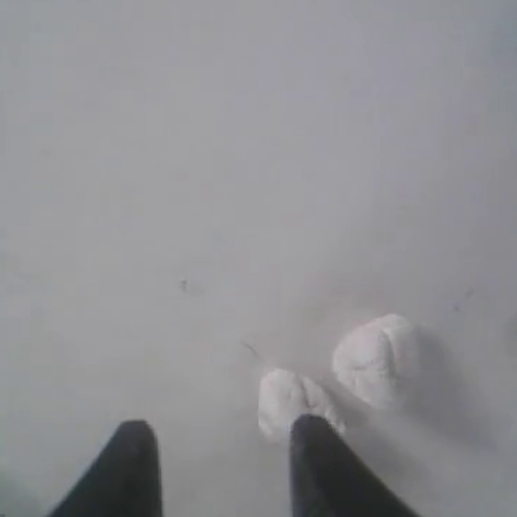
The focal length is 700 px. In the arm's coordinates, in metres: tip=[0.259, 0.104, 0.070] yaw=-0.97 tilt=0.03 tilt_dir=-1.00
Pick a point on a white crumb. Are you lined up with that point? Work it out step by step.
White crumb: pixel (287, 400)
Spot straight below the gripper: (206, 334)
Error right in the image ≈ 0.021 m
Error up in the image ≈ -0.018 m
Image right, in the arm's axes = (cos(yaw), sin(yaw)) = (cos(-0.97), sin(-0.97)) = (0.565, -0.825)
Image up, in the arm's axes = (-sin(yaw), cos(yaw)) = (0.825, 0.565)
Move = error right * image right + error up * image up = 0.021 * (0.565, -0.825) + (-0.018) * (0.825, 0.565) = (-0.003, -0.027) m
Goal = tip + move = (0.259, 0.104) + (-0.003, -0.027) = (0.256, 0.077) m
Distance to move = sqrt((-0.003)^2 + (-0.027)^2) = 0.027 m
Lined up (within 0.02 m)? 0.027 >= 0.02, so no
